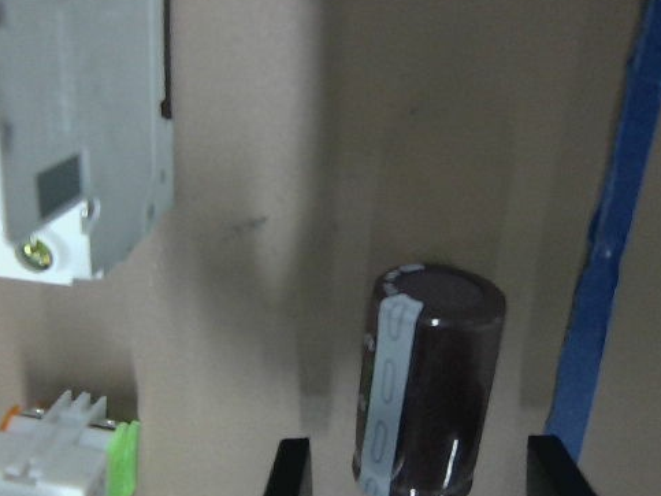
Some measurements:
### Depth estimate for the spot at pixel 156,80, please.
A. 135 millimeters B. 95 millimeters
A

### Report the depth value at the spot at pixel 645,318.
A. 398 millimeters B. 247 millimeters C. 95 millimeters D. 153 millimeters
D

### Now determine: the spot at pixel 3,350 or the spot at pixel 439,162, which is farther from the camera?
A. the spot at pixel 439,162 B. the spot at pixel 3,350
B

